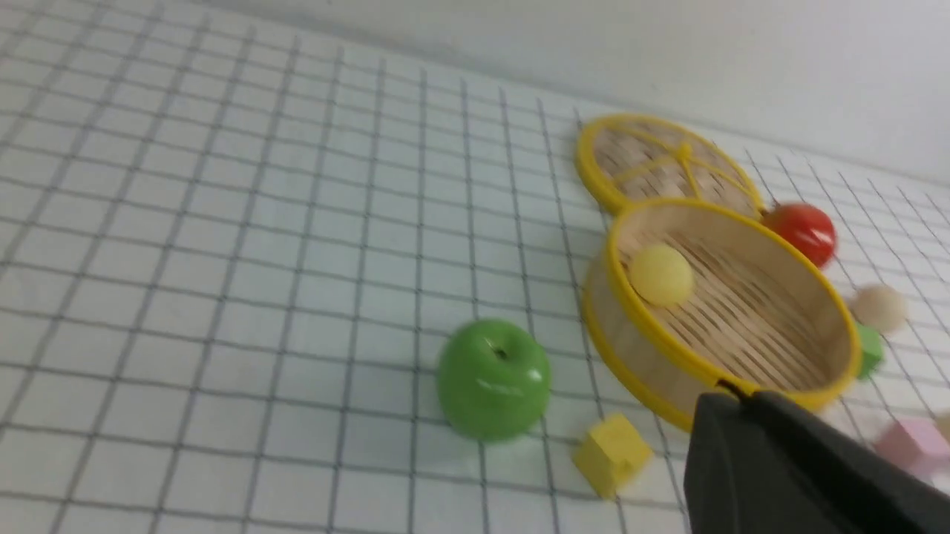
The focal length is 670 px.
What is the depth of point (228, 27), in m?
0.765
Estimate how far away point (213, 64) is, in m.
0.703
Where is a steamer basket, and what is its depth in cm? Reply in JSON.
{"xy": [760, 332], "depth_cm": 58.9}
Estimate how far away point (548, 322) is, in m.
0.573
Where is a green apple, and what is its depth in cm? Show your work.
Position in the image: (493, 379)
Opposite edges: (493, 319), (493, 440)
Apparent size = 440 - 319 = 121 px
Actual size ~ 8.1 cm
Distance = focal length * actual size / apparent size = 670 * 8.1 / 121 = 44.9 cm
